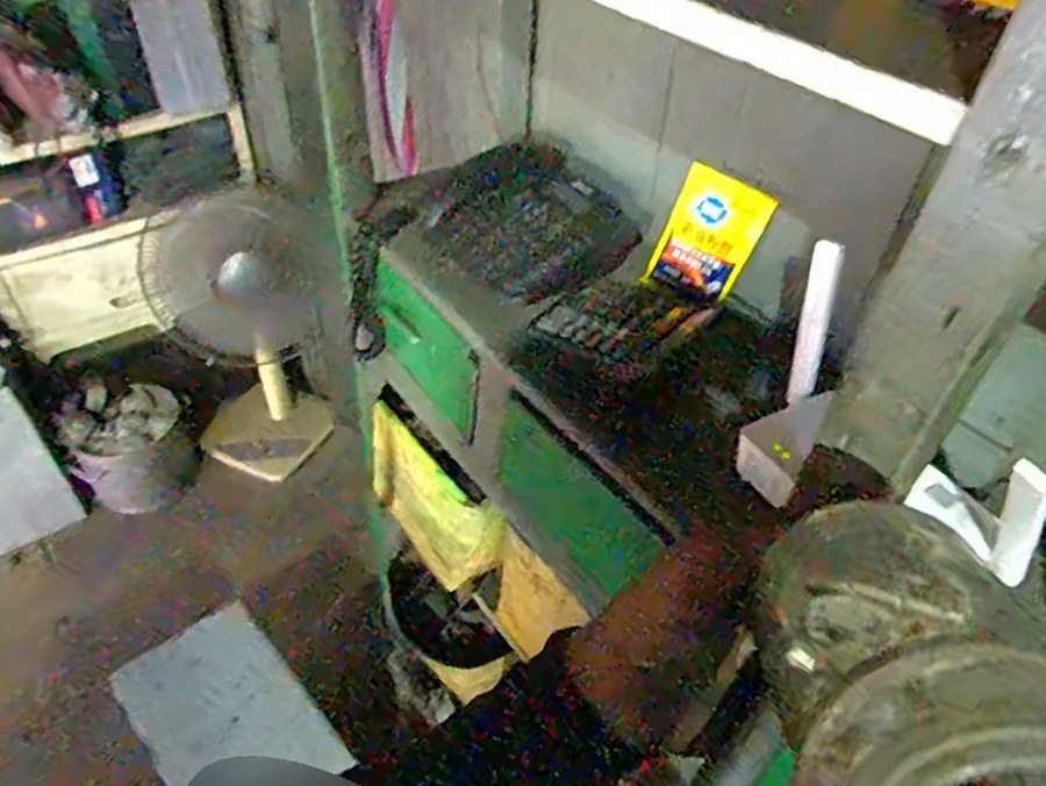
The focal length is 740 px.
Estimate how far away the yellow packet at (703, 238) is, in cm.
71.0
